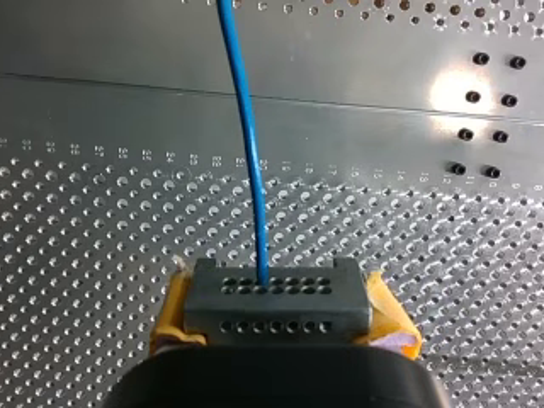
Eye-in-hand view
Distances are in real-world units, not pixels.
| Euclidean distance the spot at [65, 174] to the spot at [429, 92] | 31.4cm. |
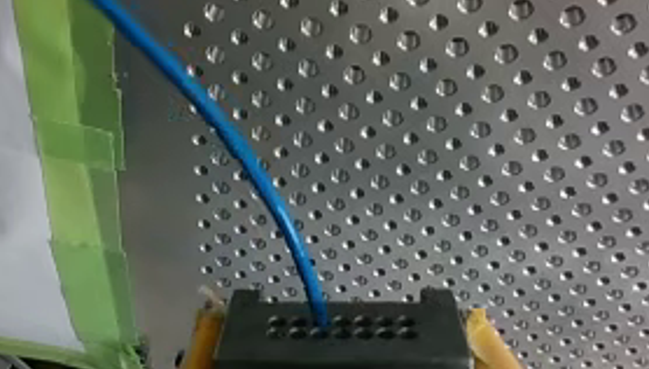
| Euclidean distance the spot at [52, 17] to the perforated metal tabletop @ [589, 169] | 24.7cm. |
